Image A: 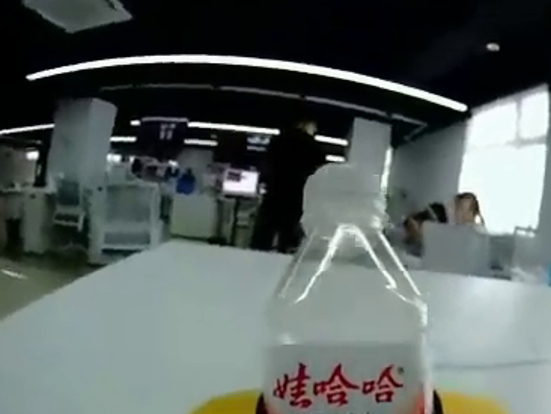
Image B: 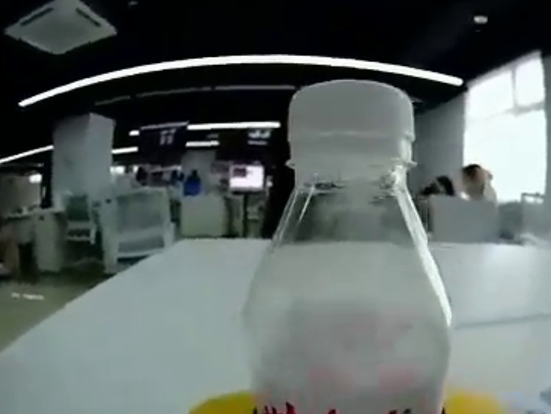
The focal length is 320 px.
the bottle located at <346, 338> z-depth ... 6.1 cm
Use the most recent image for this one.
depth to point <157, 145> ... 327.3 cm
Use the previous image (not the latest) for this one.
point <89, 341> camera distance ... 27.4 cm
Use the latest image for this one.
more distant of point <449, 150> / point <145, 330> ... point <449, 150>
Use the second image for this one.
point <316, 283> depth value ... 6.6 cm
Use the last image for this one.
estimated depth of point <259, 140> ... 330.1 cm
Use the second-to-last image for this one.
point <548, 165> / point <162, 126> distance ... 396.1 cm
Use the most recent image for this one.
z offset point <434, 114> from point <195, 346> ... 466.8 cm
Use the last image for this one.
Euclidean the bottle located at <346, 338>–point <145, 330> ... 33.1 cm
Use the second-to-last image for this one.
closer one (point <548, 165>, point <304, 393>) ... point <304, 393>
